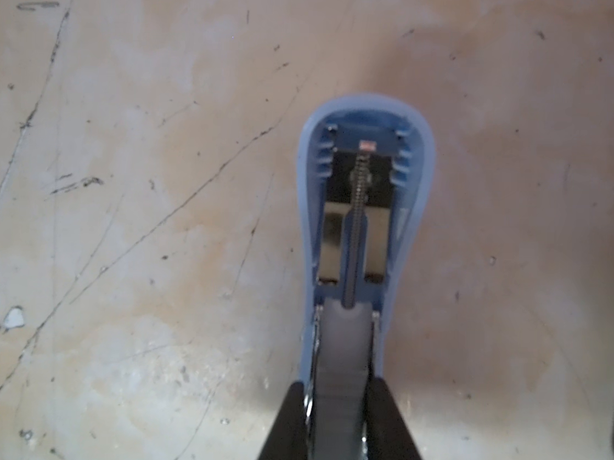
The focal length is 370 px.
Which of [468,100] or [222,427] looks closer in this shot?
[468,100]

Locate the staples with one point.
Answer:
(341,348)

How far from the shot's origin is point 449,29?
4.03 inches

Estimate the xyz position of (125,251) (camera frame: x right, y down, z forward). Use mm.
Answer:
(-56, 6, 120)

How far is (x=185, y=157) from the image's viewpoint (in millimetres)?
114

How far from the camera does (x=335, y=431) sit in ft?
0.28

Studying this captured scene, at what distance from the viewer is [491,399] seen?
0.384ft

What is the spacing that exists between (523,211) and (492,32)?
2.02 inches

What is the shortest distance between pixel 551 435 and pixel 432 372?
4.3 cm

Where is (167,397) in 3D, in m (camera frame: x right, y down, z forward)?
(-0.043, 0.049, 0.125)

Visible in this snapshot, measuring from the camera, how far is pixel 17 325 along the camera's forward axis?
0.413ft

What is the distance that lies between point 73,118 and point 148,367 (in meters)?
0.08

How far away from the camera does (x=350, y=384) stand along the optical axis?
8.9cm

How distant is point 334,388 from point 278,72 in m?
0.08

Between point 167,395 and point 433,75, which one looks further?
point 167,395

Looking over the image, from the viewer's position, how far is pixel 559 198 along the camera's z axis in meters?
0.11

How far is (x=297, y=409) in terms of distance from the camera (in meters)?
0.09
